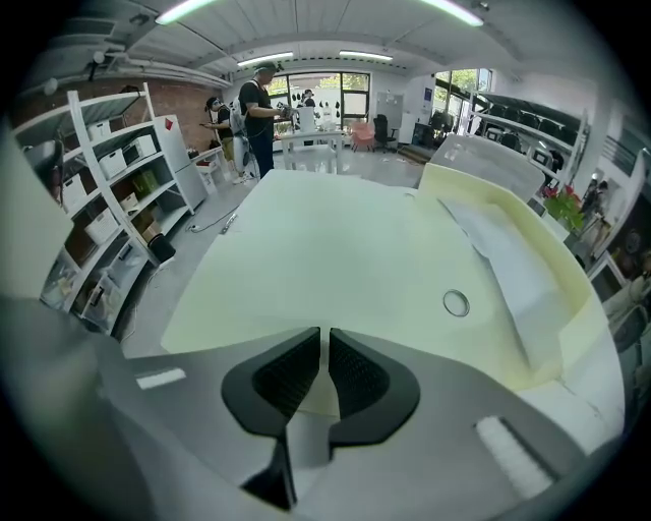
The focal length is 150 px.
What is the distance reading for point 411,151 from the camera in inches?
146.01

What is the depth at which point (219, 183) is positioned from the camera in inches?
108.72

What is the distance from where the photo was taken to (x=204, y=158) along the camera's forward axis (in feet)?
7.278

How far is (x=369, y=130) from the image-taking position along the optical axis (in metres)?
3.629

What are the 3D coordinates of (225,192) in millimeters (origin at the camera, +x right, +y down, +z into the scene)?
(-1783, -1093, 2344)

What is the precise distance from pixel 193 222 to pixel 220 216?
1.500 ft

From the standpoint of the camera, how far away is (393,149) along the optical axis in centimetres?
418.5

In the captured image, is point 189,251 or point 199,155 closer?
point 189,251

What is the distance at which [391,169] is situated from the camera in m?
2.841

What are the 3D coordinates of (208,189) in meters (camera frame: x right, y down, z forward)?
(-2.244, -1.232, 2.386)

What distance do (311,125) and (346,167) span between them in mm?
1796

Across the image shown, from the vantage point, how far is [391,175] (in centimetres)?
256.8

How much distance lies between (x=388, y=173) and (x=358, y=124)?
8.292 feet

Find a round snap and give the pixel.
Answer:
(454,302)

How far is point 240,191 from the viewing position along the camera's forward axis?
7.500 ft

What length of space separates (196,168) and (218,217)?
4.369 ft
